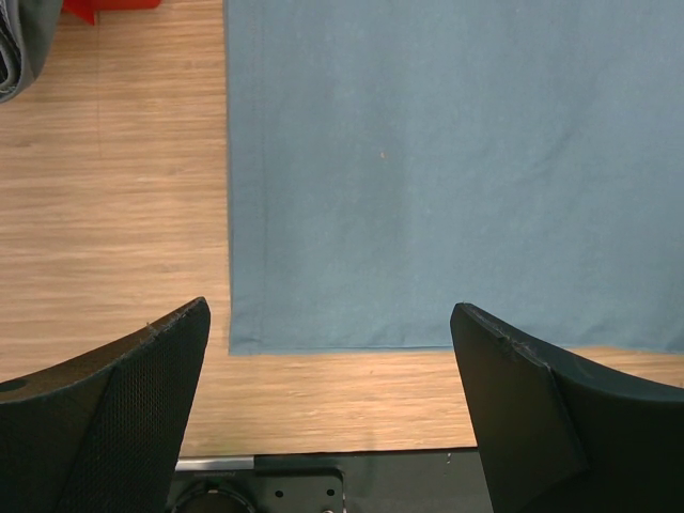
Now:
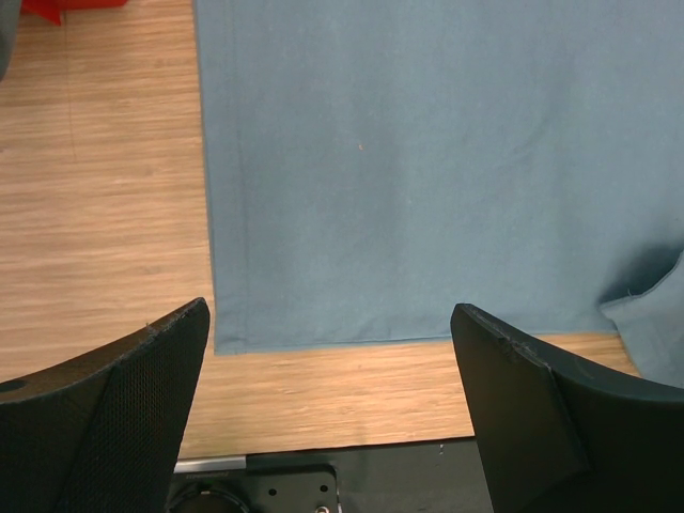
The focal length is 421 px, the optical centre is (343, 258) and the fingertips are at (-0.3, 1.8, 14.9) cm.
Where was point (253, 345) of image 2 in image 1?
[268, 347]
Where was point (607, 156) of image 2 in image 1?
[627, 173]
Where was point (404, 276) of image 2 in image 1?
[420, 284]
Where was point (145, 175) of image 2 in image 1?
[168, 174]
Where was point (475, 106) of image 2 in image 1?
[497, 119]
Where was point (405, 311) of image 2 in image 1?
[419, 319]
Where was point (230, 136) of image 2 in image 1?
[254, 139]
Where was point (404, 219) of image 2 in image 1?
[422, 228]
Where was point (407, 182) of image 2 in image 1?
[427, 191]
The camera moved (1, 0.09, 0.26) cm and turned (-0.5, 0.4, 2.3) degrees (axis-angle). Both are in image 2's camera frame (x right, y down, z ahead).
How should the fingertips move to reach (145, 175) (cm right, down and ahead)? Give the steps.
Same point in image 1: (168, 174)
Lens distortion: small
Corrected for the turn = (168, 174) rotated by (0.5, -0.4, -2.3) degrees = (161, 177)
Parallax in x = 161 - 145 = 16 px
Pixels from centre = 161 - 343 = -182 px
Depth = (focal length · move right - pixels from centre · move ahead) / parallax = (421 · 1 - (-182) · 0.26) / 16 = (421 - (-47.32)) / 16 = 468.32 / 16 = 29.3 cm
Right of the camera = (x - centre x) · depth / focal length = (145 - 343) · 29.3 / 421 = -13.8 cm
Down from the camera = (y - centre y) · depth / focal length = (175 - 258) · 29.3 / 421 = -5.8 cm
Offset = (right, down, depth) - fingertips = (-13.8, -5.8, 29.3) - (-0.3, 1.8, 14.9) = (-13.5, -7.6, 14.4) cm
Would closing now pinch that exact spot? no
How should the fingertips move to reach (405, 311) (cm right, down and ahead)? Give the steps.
Same point in image 1: (419, 319)
Lens distortion: small
Corrected for the turn = (419, 319) rotated by (0.5, -0.4, -2.3) degrees = (418, 312)
Parallax in x = 418 - 405 = 13 px
Pixels from centre = 418 - 343 = 75 px
Depth = (focal length · move right - pixels from centre · move ahead) / parallax = (421 · 1 - 75 · 0.26) / 13 = (421 - 19.5) / 13 = 401.5 / 13 = 30.9 cm
Right of the camera = (x - centre x) · depth / focal length = (405 - 343) · 30.9 / 421 = 4.6 cm
Down from the camera = (y - centre y) · depth / focal length = (311 - 258) · 30.9 / 421 = 3.9 cm
Offset = (right, down, depth) - fingertips = (4.6, 3.9, 30.9) - (-0.3, 1.8, 14.9) = (4.9, 2.1, 16.0) cm
Would closing now pinch that exact spot? no
